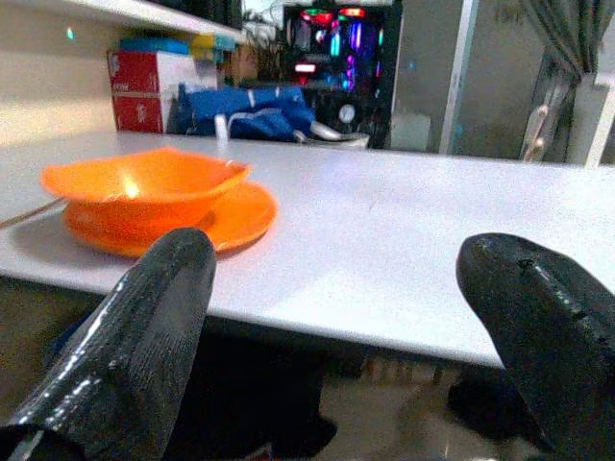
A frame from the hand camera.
Between pixel column 180, row 354 and pixel column 451, row 439, the one that comes first in depth is pixel column 180, row 354.
distance from pixel column 180, row 354 to pixel column 531, row 254 is roughly 74 millimetres
From the look of it, pixel column 104, row 174 is 411 millimetres from the camera.
The distance separating pixel column 104, row 174 and pixel column 451, row 439 is roughly 930 millimetres.
Weighing pixel column 531, row 254 against pixel column 276, row 127 for camera distance, the nearer is pixel column 531, row 254.
